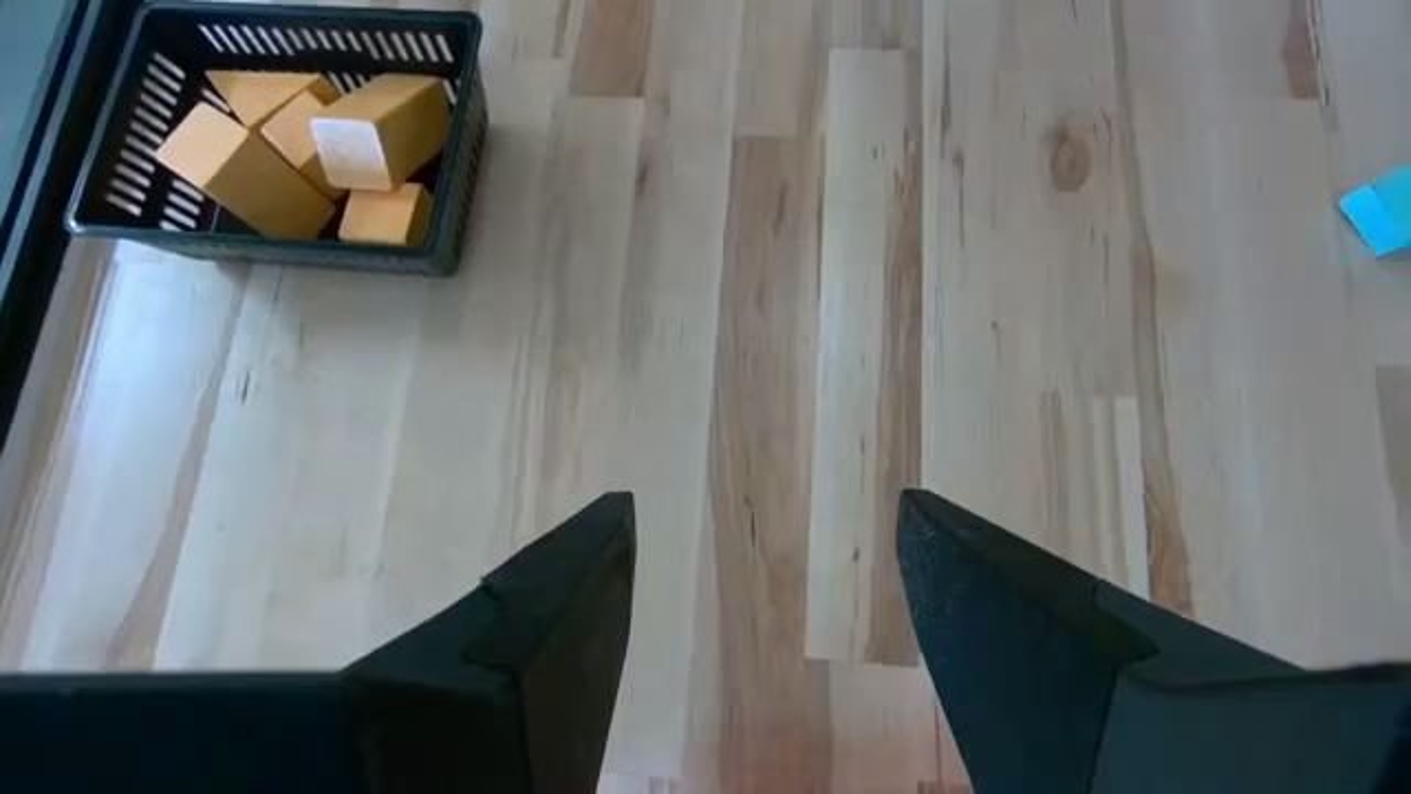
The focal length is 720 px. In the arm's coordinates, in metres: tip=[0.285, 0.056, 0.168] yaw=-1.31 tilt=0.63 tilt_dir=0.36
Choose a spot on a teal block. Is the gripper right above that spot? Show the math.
Teal block: pixel (1376, 215)
Going straight down, the gripper lands at: (774, 577)
Offset right in the image ≈ 0.256 m
Offset up in the image ≈ 0.143 m
Image right, in the arm's axes = (cos(yaw), sin(yaw)) = (cos(-1.31), sin(-1.31)) = (0.258, -0.966)
Image up, in the arm's axes = (-sin(yaw), cos(yaw)) = (0.966, 0.258)
Move = offset right × image right + offset up × image up = 0.256 × (0.258, -0.966) + 0.143 × (0.966, 0.258) = (0.204, -0.210) m
New position = tip + move = (0.285, 0.056) + (0.204, -0.210) = (0.489, -0.154) m
Distance to move = √(0.204² + (-0.210)²) = 0.293 m
Lined up (within 0.02 m)? 0.293 ≥ 0.02, so no
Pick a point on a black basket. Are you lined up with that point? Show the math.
Black basket: pixel (331, 252)
Going straight down, the gripper lands at: (774, 577)
Offset right in the image ≈ -0.172 m
Offset up in the image ≈ 0.124 m
Image right, in the arm's axes = (cos(yaw), sin(yaw)) = (cos(-1.31), sin(-1.31)) = (0.258, -0.966)
Image up, in the arm's axes = (-sin(yaw), cos(yaw)) = (0.966, 0.258)
Move = offset right × image right + offset up × image up = -0.172 × (0.258, -0.966) + 0.124 × (0.966, 0.258) = (0.075, 0.198) m
New position = tip + move = (0.285, 0.056) + (0.075, 0.198) = (0.360, 0.254) m
Distance to move = √(0.075² + 0.198²) = 0.212 m
Lined up (within 0.02 m)? 0.212 ≥ 0.02, so no
